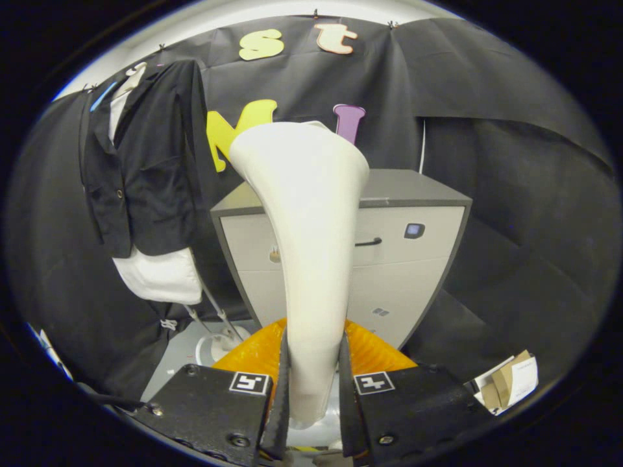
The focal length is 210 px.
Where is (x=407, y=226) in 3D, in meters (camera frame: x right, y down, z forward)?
(0.190, -0.016, 0.384)

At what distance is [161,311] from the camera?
1.123m

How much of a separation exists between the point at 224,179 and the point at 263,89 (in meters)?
0.468

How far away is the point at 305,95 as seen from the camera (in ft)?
2.211

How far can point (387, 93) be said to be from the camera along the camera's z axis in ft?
2.276

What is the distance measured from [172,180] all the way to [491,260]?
1.029 meters

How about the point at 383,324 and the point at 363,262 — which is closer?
the point at 363,262

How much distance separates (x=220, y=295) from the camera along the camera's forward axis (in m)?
0.922

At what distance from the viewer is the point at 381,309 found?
1.696 feet

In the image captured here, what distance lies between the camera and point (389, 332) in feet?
1.912

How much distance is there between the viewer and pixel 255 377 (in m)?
0.062

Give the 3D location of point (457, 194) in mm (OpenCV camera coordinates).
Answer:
(328, -103, 382)

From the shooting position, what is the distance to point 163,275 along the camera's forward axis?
44.7cm

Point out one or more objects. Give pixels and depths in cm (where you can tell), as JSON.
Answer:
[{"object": "grey drawer cabinet", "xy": [409, 239], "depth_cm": 39.9}, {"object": "garment steamer", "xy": [309, 246]}, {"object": "black jacket", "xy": [146, 175], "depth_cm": 35.6}, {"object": "white shirt", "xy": [159, 275], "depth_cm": 44.5}, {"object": "small cardboard box", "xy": [509, 383]}]

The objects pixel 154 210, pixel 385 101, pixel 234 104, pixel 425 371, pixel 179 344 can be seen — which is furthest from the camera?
pixel 179 344

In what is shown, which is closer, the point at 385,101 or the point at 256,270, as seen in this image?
the point at 256,270

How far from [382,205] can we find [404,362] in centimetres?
32.6

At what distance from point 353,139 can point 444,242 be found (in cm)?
66.6
